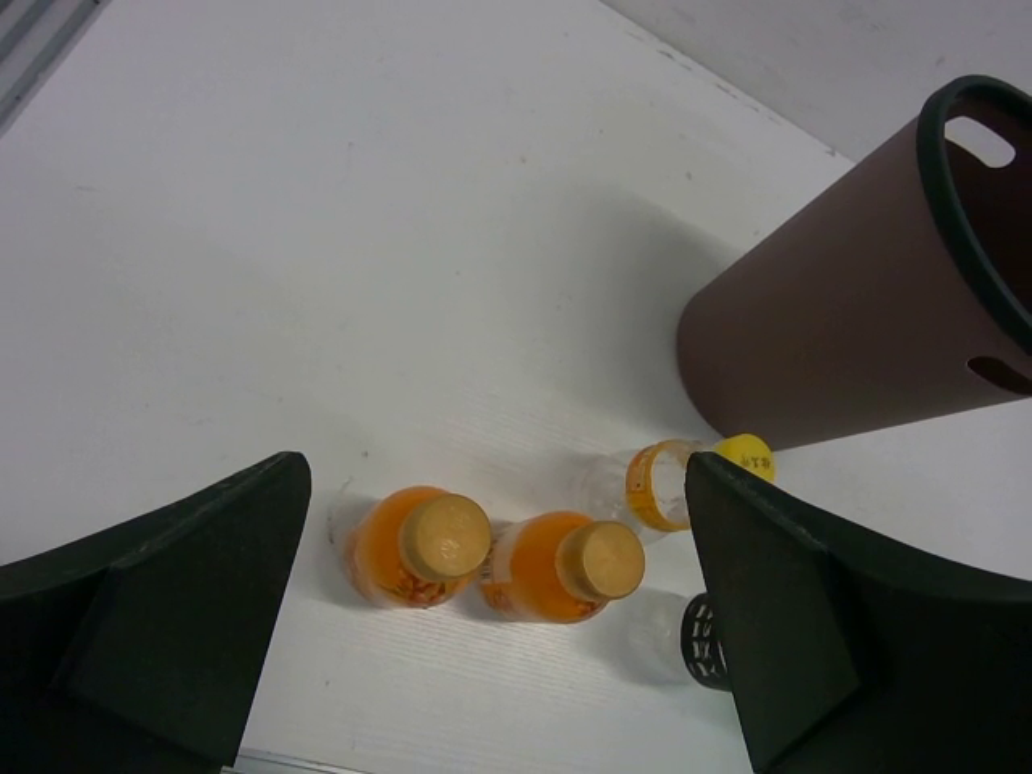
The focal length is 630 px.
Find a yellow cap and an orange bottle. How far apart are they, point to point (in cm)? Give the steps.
Yellow cap: at (445, 532), depth ≈ 28.0 cm
Orange bottle: at (557, 565), depth ≈ 32.0 cm
Gap in the image plane ≈ 5.7 cm
Depth gap = 32.0 - 28.0 = 4.0 cm
Distance = √(gap in the image plane² + depth gap²) = √(5.7² + 4.0²) = 7.0 cm
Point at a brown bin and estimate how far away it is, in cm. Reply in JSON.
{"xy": [876, 313], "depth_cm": 35.3}
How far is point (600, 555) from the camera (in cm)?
30.8
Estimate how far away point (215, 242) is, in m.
0.398
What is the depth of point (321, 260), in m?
0.423
